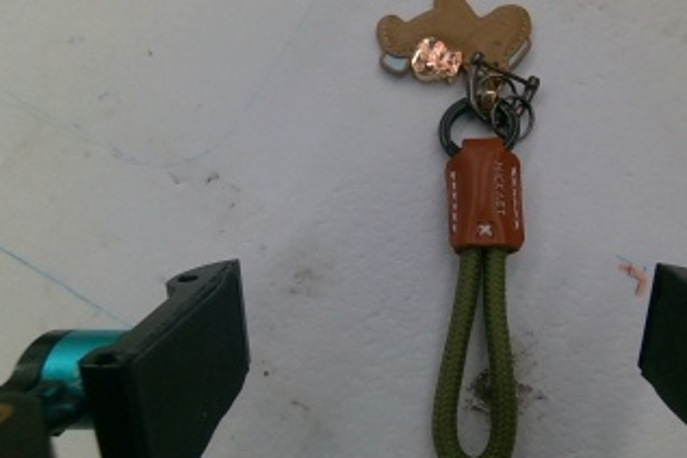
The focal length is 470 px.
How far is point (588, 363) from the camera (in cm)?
14.3
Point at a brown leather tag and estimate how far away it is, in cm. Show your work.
Position in the image: (484, 168)
Endpoints: (446, 197), (520, 193)
Span in pixels = √((520 − 446)² + (197 − 193)²) = 74 px
True span ≈ 2.3 cm
Distance = focal length × true span / span in pixels = 470 × 2.3 / 74 = 14.6 cm
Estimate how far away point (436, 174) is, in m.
0.165
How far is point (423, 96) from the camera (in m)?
0.174
